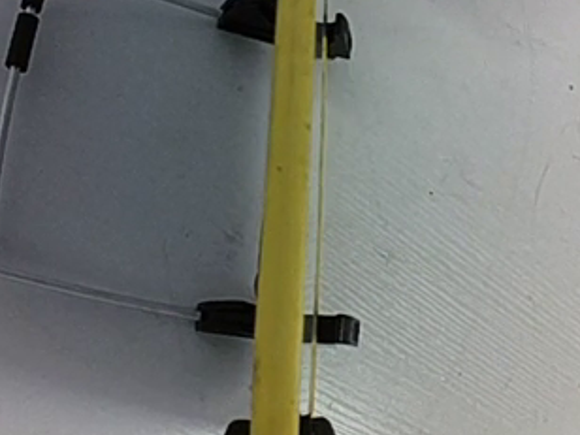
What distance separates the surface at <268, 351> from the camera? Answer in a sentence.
The distance from the camera to the surface at <268, 351> is 7.5 cm.
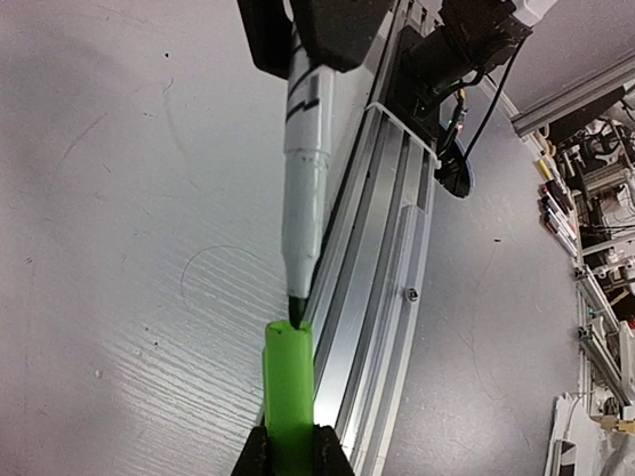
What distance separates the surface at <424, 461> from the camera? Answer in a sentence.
The distance from the camera to the surface at <424, 461> is 25.2 cm.
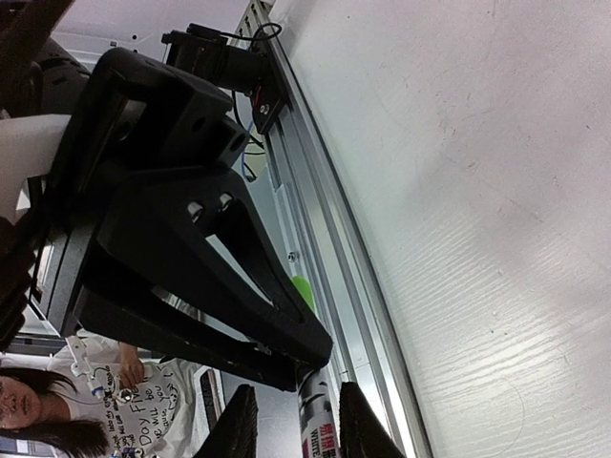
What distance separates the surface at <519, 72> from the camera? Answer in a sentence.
The distance from the camera to the surface at <519, 72> is 14.9 cm.
